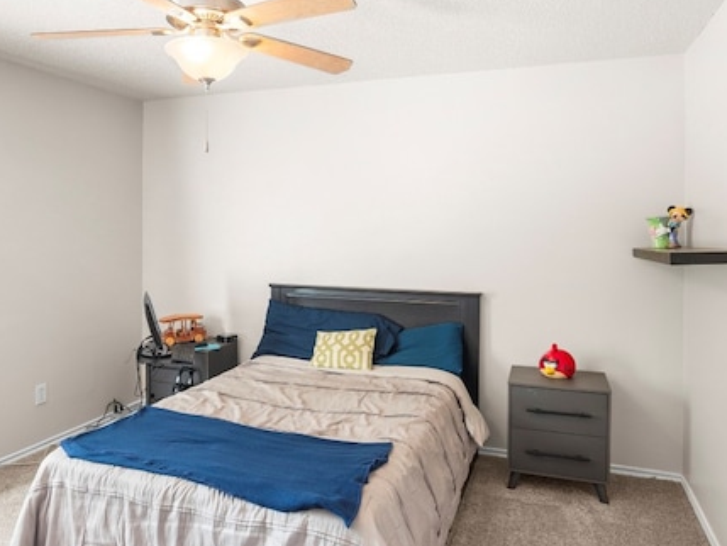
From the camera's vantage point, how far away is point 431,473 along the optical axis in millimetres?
2334

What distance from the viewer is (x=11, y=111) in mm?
3197

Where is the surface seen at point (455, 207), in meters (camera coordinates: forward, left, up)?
(3.53, -0.58, 0.42)

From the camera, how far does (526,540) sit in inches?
102

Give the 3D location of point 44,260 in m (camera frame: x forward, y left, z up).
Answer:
(3.48, 2.06, 0.08)

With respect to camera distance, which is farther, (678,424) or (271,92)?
(271,92)

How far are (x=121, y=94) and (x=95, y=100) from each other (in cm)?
25

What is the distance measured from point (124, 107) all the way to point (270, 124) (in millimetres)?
1171

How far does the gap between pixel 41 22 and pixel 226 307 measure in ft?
7.26

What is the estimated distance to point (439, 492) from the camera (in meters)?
2.38

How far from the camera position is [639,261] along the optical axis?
3.21 meters

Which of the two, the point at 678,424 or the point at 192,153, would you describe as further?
the point at 192,153

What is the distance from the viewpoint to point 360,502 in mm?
1782

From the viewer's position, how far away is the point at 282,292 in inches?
154

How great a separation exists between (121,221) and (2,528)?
87.0 inches

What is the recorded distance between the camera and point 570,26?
2.66 meters

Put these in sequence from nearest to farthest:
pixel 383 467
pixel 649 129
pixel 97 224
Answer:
1. pixel 383 467
2. pixel 649 129
3. pixel 97 224

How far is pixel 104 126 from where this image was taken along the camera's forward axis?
389 centimetres

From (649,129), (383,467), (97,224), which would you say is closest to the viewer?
(383,467)

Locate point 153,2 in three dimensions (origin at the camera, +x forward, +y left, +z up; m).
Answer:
(1.72, 0.68, 0.87)

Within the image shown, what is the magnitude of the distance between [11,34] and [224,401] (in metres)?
2.17

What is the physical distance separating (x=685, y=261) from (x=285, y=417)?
6.06ft

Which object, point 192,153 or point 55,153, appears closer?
point 55,153
